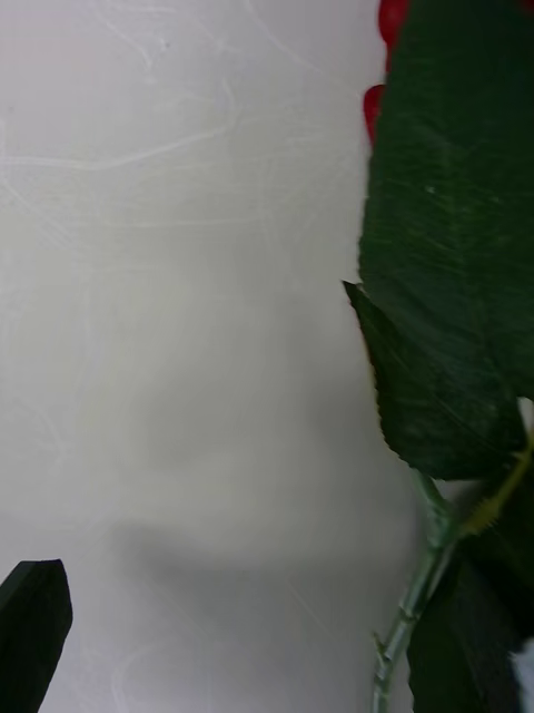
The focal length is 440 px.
Compared with the spot at pixel (319, 103), is the spot at pixel (402, 511) closer to the camera?
1. Yes
2. No
2
Depth reading at the spot at pixel (260, 470)?
1. 45.3 cm
2. 24.4 cm
3. 13.1 cm
4. 7.0 cm
3
What's the distance between the spot at pixel (260, 470) and the spot at pixel (302, 75)?
1. 10.5 cm
2. 48.4 cm
3. 4.9 cm
4. 22.5 cm
1
